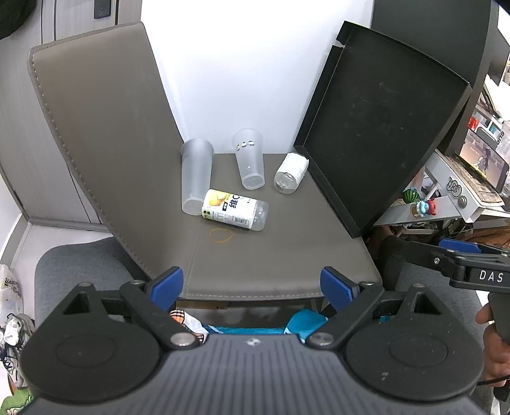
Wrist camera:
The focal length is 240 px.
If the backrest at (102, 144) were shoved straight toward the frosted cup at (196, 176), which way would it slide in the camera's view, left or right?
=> right
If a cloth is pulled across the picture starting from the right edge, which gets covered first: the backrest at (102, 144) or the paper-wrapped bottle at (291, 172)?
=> the paper-wrapped bottle
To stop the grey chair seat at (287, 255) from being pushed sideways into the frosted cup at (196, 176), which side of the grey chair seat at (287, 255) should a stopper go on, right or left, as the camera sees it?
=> left
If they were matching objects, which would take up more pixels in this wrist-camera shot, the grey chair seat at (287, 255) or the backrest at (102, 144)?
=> the backrest
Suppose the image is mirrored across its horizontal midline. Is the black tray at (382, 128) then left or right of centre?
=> right
